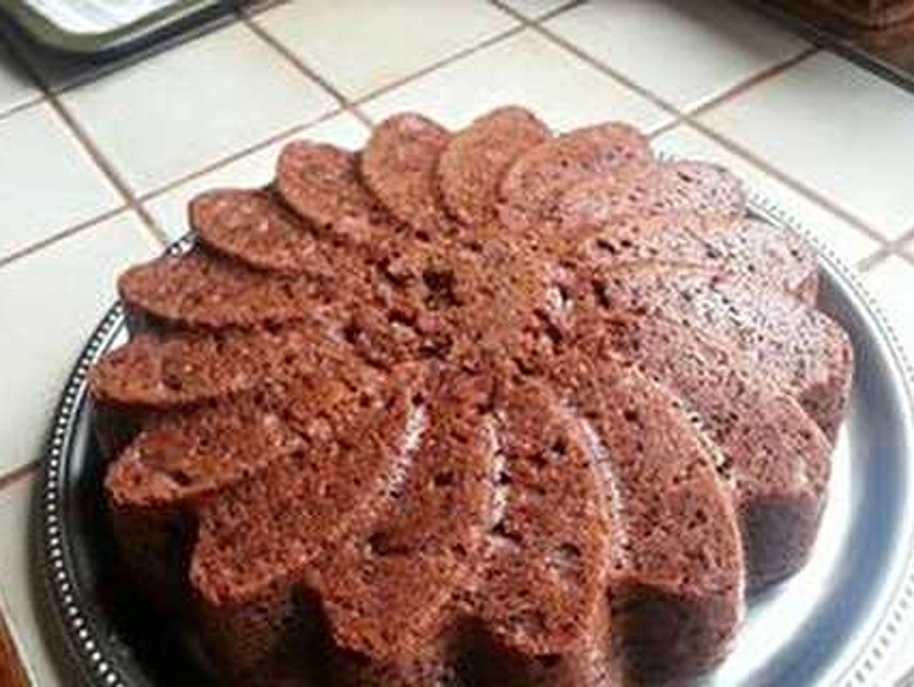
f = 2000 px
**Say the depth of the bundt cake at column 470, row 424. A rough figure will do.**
65 cm

